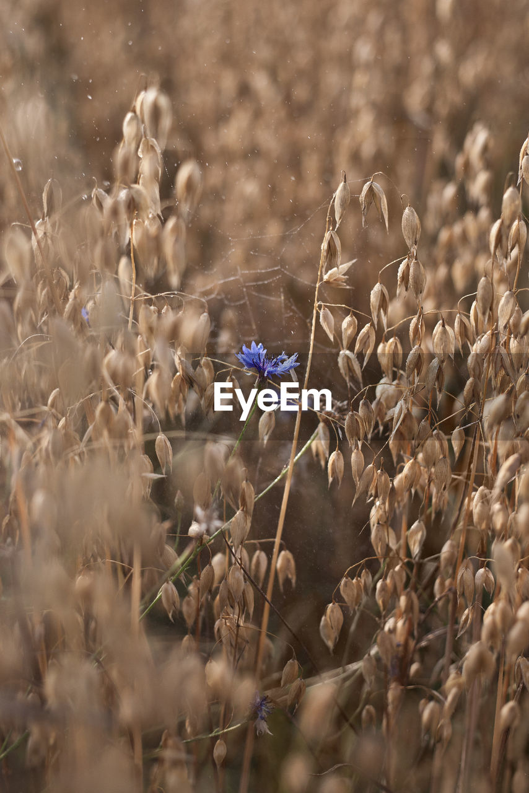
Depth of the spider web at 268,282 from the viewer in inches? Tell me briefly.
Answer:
Roughly 16.2 in.
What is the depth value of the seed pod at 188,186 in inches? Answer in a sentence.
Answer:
The depth is 12.0 in.
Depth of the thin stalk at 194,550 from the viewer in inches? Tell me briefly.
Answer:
Estimated at 12.9 in.
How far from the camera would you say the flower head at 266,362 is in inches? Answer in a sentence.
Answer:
The camera is 13.1 in from the flower head at 266,362.
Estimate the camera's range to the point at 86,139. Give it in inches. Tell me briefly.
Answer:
15.2 in or so.
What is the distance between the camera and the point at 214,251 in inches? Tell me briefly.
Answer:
Close to 16.0 in.
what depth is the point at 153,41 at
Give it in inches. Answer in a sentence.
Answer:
It's about 15.4 in away.
